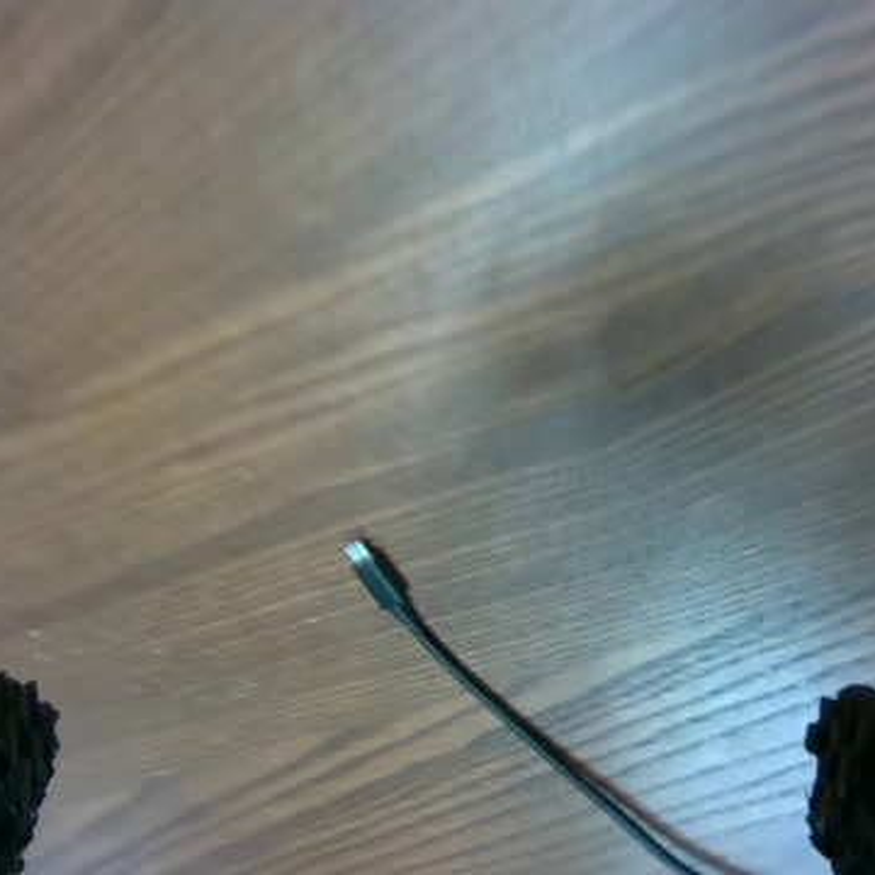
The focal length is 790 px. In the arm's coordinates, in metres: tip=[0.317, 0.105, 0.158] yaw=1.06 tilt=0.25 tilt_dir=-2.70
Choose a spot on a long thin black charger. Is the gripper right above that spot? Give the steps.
Long thin black charger: pixel (380, 574)
Spot straight below the gripper: (557, 400)
Offset right in the picture: about -0.059 m
Offset up in the picture: about -0.066 m
Picture right, in the arm's axes = (cos(yaw), sin(yaw)) = (cos(1.06), sin(1.06)) = (0.489, 0.872)
Picture up, in the arm's axes = (-sin(yaw), cos(yaw)) = (-0.872, 0.489)
Move = offset right * picture right + offset up * picture up = -0.059 * (0.489, 0.872) + (-0.066) * (-0.872, 0.489) = (0.029, -0.084) m
Goal = tip + move = (0.317, 0.105) + (0.029, -0.084) = (0.346, 0.021) m
Length of the move = sqrt(0.029^2 + (-0.084)^2) = 0.089 m
Lined up (within 0.02 m)? 0.089 >= 0.02, so no
